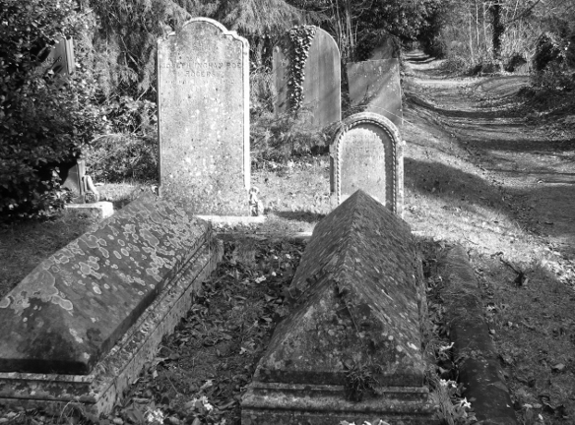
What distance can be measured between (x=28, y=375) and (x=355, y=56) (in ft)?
65.1

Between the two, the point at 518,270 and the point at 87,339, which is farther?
the point at 518,270

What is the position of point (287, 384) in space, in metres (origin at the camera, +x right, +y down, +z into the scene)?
(0.00, 0.87, 3.12)

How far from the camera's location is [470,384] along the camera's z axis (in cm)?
360

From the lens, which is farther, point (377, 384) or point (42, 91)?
point (42, 91)

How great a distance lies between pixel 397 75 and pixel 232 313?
33.5 feet

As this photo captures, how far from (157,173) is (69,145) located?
334 centimetres

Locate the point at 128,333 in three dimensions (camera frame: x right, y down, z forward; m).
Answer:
(-0.96, 0.74, 3.77)

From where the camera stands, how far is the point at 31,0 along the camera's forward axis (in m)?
7.21

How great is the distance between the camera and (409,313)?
3.70 m

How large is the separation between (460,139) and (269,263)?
1206 cm

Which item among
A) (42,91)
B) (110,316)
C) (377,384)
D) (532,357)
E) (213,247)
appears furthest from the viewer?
(42,91)

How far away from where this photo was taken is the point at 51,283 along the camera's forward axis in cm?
354

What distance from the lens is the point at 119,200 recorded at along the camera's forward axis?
9157mm

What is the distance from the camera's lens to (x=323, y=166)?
460 inches

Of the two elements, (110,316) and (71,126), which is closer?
(110,316)

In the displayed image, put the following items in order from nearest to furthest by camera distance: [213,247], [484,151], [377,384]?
[377,384], [213,247], [484,151]

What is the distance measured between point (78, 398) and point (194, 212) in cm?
511

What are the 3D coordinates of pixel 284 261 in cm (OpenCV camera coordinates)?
(-3, 47, 598)

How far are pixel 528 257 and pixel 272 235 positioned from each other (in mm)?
3055

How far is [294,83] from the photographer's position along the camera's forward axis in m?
12.2

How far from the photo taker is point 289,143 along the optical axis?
1169cm

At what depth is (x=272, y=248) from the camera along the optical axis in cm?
639
